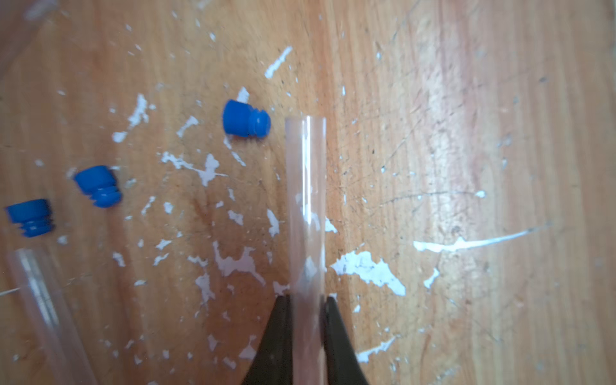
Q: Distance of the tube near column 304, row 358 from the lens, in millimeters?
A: Maybe 98 millimeters.
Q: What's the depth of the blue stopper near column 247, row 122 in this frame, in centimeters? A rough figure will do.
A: Depth: 11 centimeters.
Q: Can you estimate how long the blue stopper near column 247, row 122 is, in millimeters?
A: That's around 23 millimeters.
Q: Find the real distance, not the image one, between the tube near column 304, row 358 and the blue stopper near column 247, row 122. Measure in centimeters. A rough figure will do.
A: My estimate is 11 centimeters.
